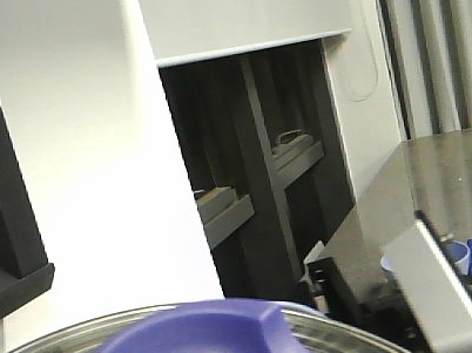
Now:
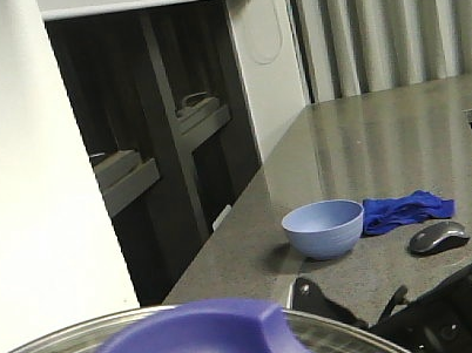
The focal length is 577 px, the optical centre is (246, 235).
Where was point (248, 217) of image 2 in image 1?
[343, 255]
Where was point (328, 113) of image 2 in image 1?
[425, 149]
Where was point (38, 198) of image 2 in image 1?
[147, 235]
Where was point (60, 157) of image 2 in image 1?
[168, 196]
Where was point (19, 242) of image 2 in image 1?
[129, 275]
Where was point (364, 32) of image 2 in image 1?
[464, 67]
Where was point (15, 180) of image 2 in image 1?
[128, 217]
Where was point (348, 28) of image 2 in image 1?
[447, 64]
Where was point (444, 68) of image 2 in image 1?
out of view
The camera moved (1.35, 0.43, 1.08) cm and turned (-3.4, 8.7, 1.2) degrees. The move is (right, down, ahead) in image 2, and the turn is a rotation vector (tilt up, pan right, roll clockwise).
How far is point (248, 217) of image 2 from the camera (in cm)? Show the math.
Match in image 1: (343, 255)
Lens distortion: small
Without the rotation = (343, 255) rotated by (3.4, -8.7, -1.2) degrees = (254, 220)
Disparity in x = 254 - 248 = 6 px, too small to triangulate
Estimated depth ≈ 130.3 cm
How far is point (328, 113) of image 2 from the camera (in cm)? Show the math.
Match in image 1: (425, 149)
Lens distortion: small
Without the rotation = (425, 149) rotated by (3.4, -8.7, -1.2) degrees = (332, 114)
Disparity in x = 332 - 328 = 4 px, too small to triangulate
Estimated depth ≈ 226.6 cm
